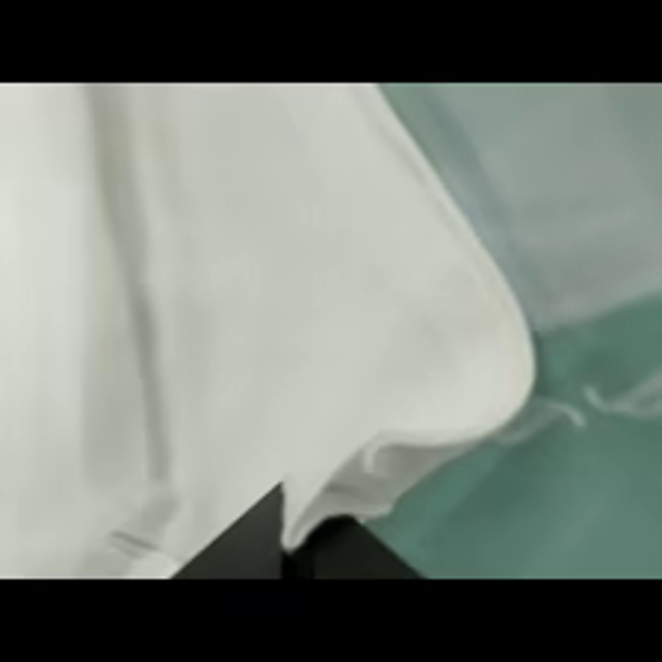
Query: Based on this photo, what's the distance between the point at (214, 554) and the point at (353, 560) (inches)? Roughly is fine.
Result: 1 inch
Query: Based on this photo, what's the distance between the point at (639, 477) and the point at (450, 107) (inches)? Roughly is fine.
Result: 4 inches
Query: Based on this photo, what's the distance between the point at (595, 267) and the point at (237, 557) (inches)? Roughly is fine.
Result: 4 inches
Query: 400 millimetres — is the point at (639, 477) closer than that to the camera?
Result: Yes
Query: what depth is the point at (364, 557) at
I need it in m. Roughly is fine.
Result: 0.14 metres
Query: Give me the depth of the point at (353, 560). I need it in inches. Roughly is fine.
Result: 6 inches
